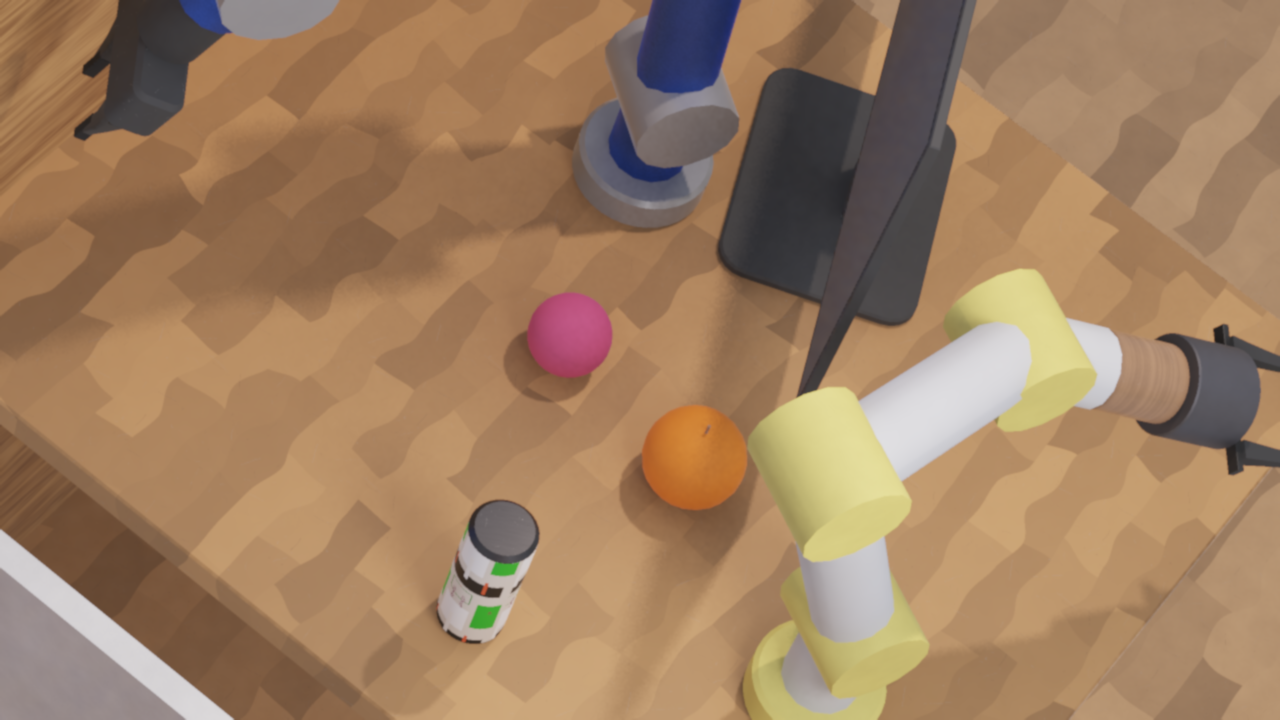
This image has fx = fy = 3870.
Q1. Estimate the camera's range to pixel (264, 61). (in centimeters)
A1. about 314 cm

Q2. From this vantage point, how far off is the monitor near (851, 181), in centimeters?
A2. about 319 cm

Q3. If I'm looking through this camera, how far away is the can near (487, 571), in centimeters?
A3. about 280 cm

Q4. What's the camera depth reading for the ball near (569, 335), in centimeters?
A4. about 299 cm

